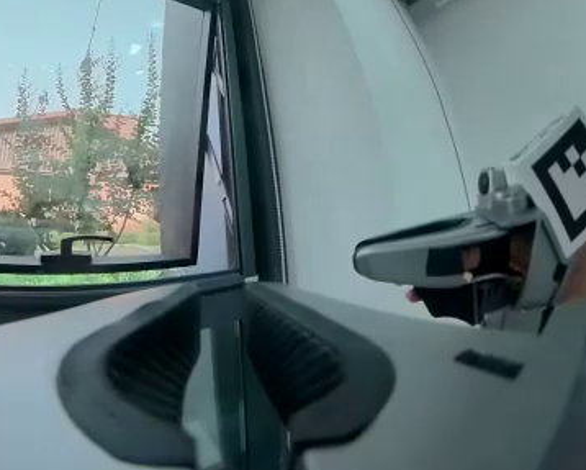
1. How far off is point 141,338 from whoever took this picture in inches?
2.8 inches
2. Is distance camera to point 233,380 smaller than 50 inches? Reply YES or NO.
YES
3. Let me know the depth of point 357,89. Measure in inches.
14.0 inches
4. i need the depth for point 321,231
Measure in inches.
17.8 inches
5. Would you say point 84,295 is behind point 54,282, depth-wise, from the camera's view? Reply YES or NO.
NO
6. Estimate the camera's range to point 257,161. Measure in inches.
19.3 inches
